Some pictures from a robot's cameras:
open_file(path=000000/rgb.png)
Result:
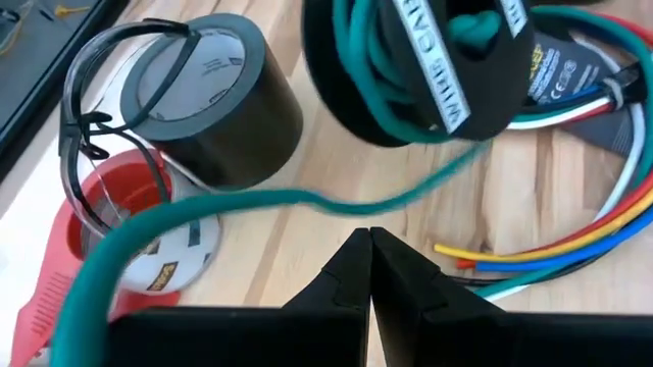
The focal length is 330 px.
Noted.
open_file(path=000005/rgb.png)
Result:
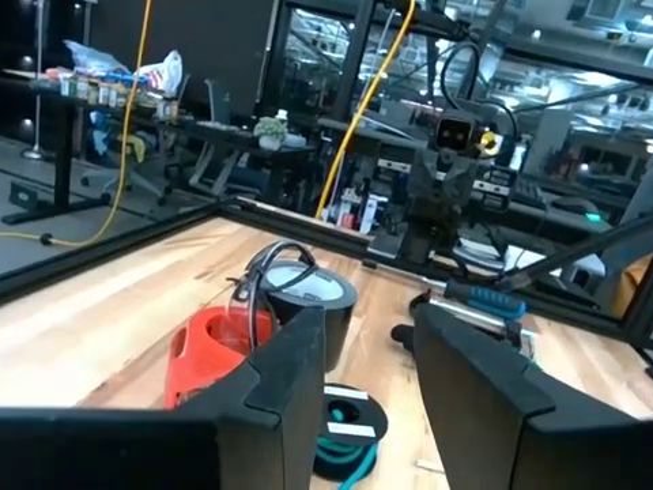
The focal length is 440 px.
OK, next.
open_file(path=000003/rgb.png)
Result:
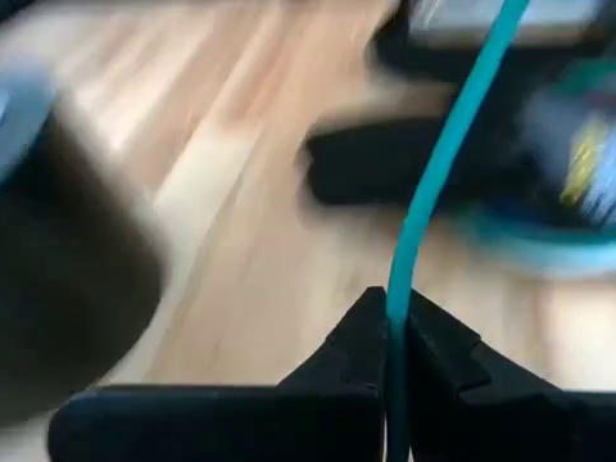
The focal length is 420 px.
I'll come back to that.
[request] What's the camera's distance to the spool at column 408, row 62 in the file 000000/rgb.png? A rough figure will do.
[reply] The depth is 0.08 m.
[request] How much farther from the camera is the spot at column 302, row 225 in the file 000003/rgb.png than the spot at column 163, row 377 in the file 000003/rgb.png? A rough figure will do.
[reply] The spot at column 302, row 225 in the file 000003/rgb.png is farther by 0.04 m.
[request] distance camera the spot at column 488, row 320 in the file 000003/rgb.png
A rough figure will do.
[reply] It's roughly 0.13 m from the lens.
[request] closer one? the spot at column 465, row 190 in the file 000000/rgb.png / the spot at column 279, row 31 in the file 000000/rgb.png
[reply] The closer one is the spot at column 465, row 190 in the file 000000/rgb.png.
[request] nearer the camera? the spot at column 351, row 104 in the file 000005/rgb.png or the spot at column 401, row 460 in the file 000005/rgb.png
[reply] The spot at column 401, row 460 in the file 000005/rgb.png, by the look of it.
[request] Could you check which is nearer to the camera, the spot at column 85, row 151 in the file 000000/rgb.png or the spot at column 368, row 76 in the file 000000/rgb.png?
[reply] The spot at column 368, row 76 in the file 000000/rgb.png, by the look of it.
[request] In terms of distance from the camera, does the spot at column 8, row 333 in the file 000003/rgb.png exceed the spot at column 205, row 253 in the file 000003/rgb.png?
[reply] No
